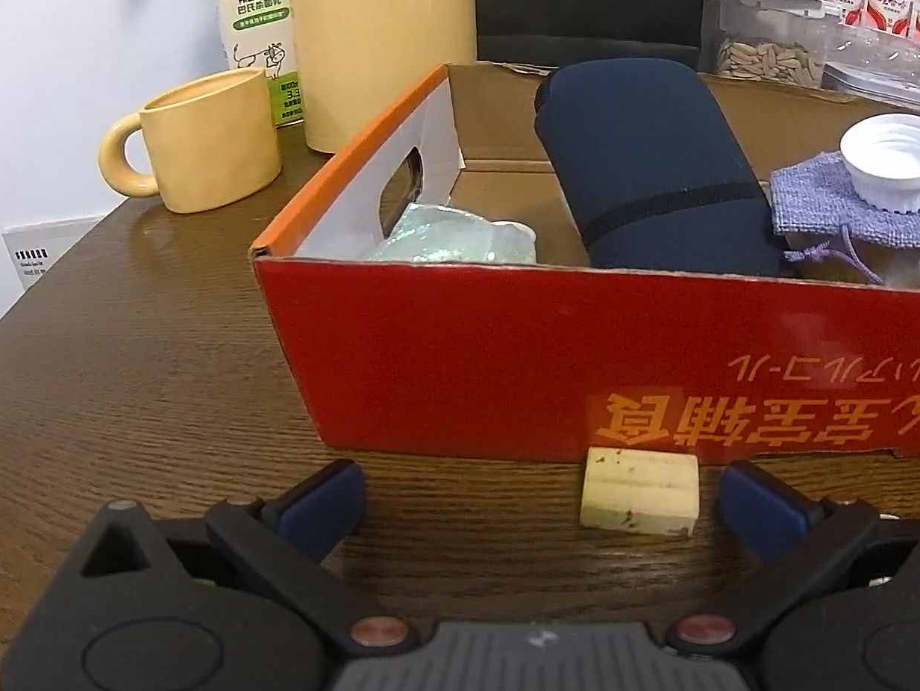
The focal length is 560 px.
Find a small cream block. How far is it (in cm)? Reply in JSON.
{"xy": [639, 491], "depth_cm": 14.1}
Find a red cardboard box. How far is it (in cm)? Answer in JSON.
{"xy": [518, 355], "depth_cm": 13.1}
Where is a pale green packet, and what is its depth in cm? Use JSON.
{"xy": [451, 240], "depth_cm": 15.5}
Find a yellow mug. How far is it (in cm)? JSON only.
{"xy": [205, 143], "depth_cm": 28.7}
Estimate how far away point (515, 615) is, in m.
0.125
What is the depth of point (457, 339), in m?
0.129
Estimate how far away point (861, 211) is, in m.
0.156
